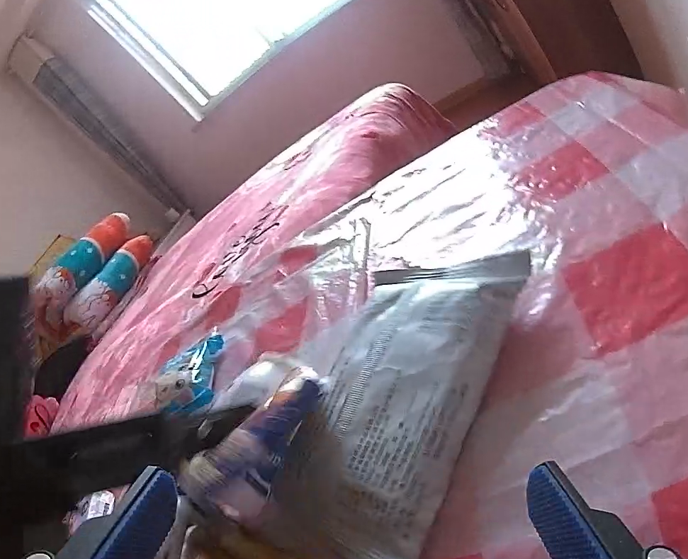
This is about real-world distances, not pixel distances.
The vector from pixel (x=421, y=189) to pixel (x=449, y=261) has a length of 11.4 centimetres.
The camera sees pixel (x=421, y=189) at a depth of 34.3 centimetres.
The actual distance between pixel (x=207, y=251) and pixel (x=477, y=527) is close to 129.9 centimetres.
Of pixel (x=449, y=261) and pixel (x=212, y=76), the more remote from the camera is pixel (x=212, y=76).
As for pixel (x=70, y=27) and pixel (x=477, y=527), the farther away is pixel (x=70, y=27).
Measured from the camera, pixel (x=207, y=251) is 132.3 centimetres away.
